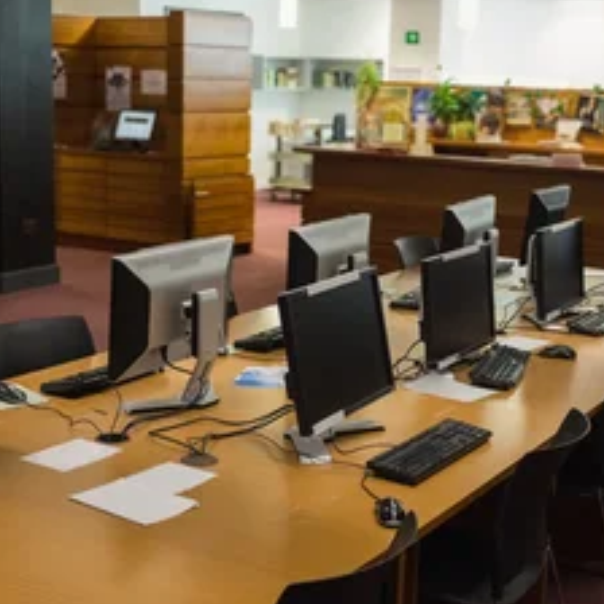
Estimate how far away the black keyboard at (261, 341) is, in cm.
440.6
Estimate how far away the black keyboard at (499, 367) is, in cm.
409.4
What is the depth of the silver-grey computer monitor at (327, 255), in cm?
451.2
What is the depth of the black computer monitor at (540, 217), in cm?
576.6
